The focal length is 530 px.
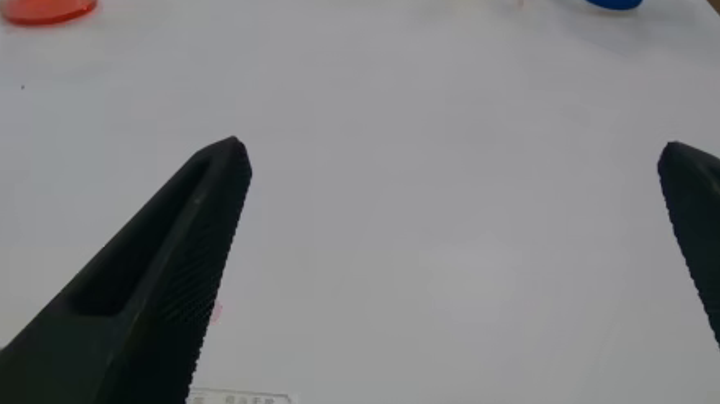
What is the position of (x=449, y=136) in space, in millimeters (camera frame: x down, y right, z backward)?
(-43, 59, -345)

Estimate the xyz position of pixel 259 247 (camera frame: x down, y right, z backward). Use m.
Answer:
(0.023, -0.051, -0.281)

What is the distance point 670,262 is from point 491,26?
26.3 centimetres

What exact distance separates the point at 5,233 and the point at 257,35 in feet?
0.759

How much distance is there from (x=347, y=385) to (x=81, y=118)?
0.833 feet

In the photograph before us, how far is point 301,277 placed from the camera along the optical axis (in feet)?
0.879

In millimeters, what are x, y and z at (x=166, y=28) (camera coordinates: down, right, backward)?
(-141, -157, -443)

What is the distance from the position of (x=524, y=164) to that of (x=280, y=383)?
0.193 meters

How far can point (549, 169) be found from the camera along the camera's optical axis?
1.052ft

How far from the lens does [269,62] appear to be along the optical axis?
40.6 centimetres

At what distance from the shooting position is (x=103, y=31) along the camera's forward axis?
0.438 meters

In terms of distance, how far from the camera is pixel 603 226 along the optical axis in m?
0.287

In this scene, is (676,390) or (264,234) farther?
(264,234)

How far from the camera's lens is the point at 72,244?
0.937 ft

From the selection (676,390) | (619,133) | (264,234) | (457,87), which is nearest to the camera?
(676,390)

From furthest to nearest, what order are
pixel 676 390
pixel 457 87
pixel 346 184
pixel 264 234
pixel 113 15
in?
pixel 113 15
pixel 457 87
pixel 346 184
pixel 264 234
pixel 676 390

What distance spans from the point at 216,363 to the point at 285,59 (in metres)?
0.248

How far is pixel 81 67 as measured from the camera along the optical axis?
401 mm

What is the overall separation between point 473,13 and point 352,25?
111 millimetres

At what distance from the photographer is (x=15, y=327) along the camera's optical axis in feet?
0.827

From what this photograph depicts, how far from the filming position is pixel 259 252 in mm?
280

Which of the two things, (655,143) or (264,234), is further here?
(655,143)

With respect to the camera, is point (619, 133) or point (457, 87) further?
point (457, 87)
